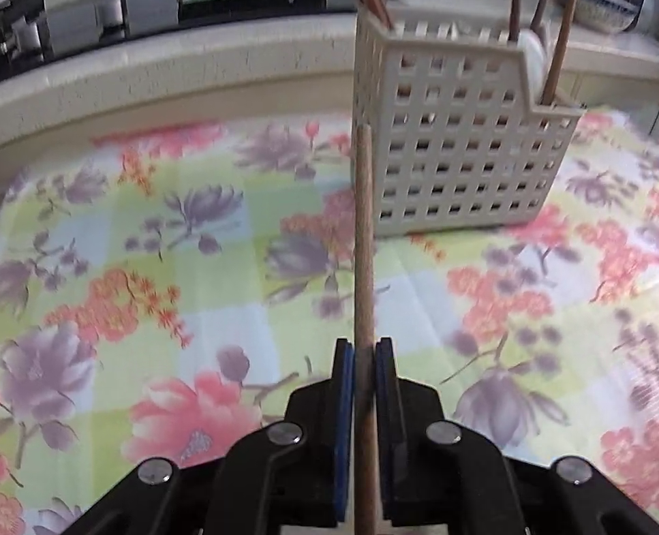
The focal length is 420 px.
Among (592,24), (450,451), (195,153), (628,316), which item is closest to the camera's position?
(450,451)

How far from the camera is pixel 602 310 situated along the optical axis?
0.834 feet

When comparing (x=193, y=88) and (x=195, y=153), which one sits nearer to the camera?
(x=193, y=88)

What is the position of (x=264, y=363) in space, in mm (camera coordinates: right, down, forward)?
(-37, 54, 231)

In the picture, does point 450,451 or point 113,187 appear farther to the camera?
point 113,187

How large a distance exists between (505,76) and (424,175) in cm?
8.2

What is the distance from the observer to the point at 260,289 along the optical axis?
0.267 m

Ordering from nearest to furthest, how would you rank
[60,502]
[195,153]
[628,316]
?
1. [60,502]
2. [628,316]
3. [195,153]

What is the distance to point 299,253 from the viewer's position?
0.945 feet

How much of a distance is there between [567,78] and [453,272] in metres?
0.423

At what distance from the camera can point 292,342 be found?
240 mm

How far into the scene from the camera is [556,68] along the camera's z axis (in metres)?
0.245

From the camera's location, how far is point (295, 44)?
1.108 feet

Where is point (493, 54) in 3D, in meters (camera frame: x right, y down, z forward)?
(0.088, -0.117, 0.197)

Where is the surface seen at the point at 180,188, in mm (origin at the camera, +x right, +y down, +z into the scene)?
(-126, -65, 336)

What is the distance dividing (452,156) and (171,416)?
0.739 feet

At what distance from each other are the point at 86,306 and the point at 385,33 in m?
0.251

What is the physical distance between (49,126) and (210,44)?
16.8cm

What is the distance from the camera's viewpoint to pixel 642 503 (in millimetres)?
159

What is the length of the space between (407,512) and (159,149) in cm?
39.2

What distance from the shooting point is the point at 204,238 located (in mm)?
297

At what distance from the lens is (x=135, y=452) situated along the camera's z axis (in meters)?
0.190

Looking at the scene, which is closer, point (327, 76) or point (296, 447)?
point (296, 447)
